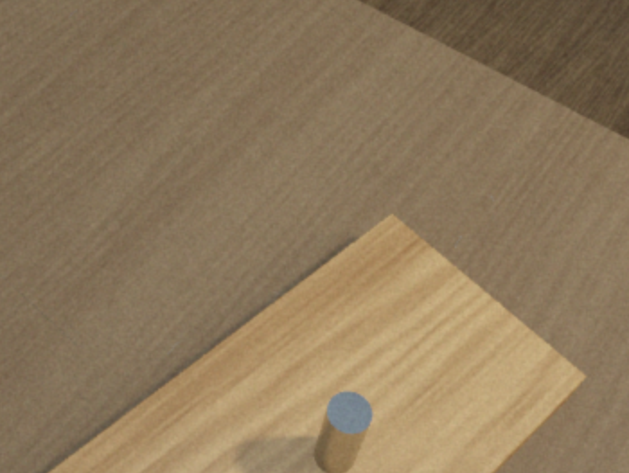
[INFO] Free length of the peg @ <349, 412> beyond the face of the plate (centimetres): 3.0cm
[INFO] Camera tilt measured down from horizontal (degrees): 53°
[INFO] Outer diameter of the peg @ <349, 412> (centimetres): 1.3cm
